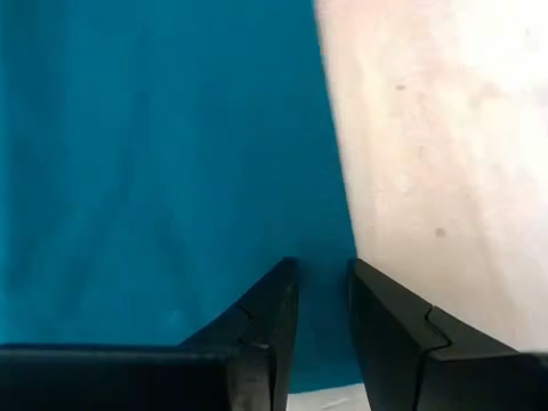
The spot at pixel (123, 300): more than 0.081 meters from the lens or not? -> Yes.
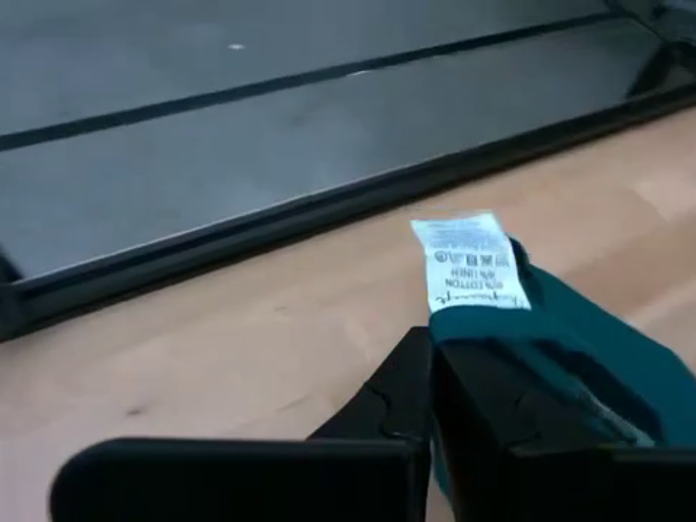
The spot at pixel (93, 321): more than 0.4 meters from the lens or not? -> No.
